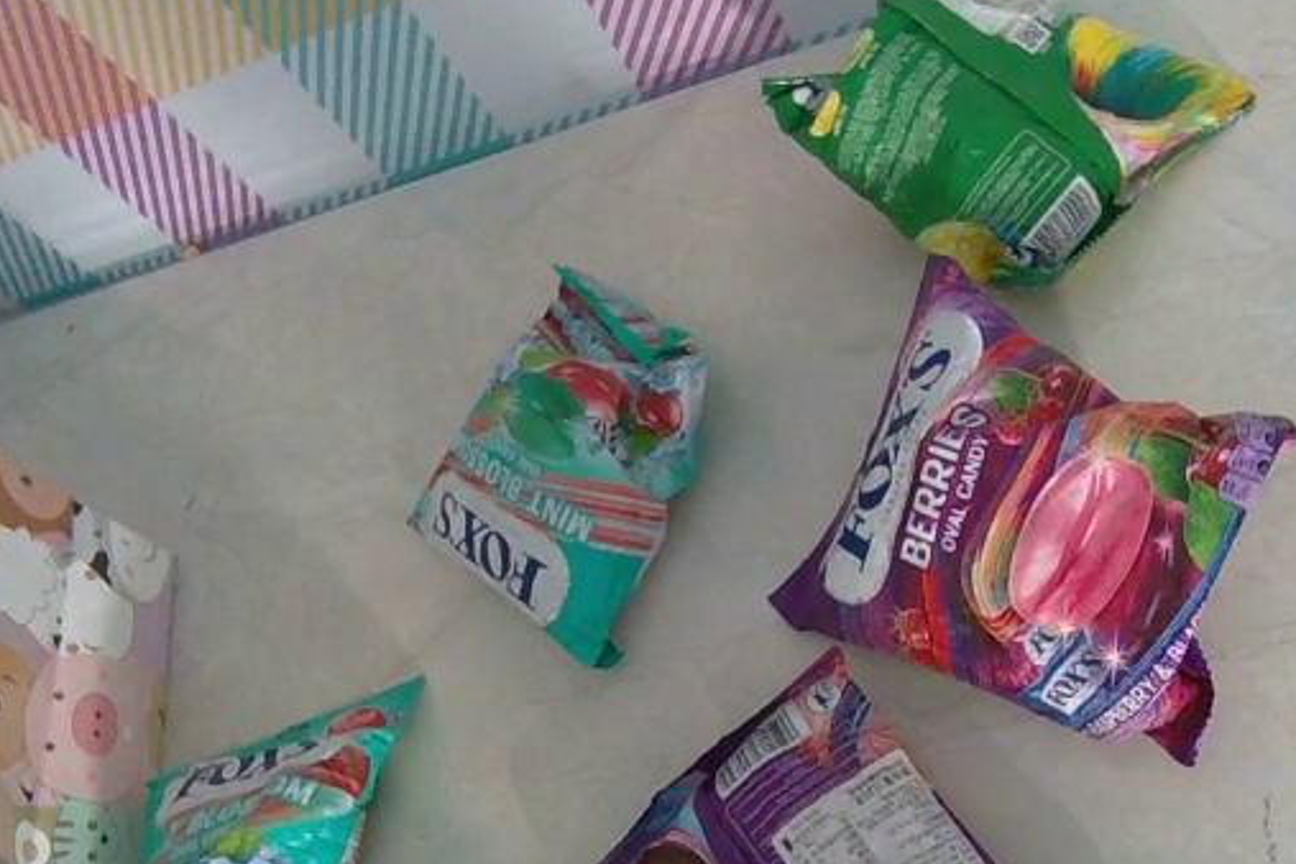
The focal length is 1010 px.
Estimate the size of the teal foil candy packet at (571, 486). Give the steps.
Actual size ~ 13.3 cm
Edge pixels: (508, 596), (665, 326)
Size in pixels = sqrt((665 - 508)**2 + (596 - 326)**2) = 312 px
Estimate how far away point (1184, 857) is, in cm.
28.8
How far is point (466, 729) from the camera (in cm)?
40.5
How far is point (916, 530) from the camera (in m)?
0.306
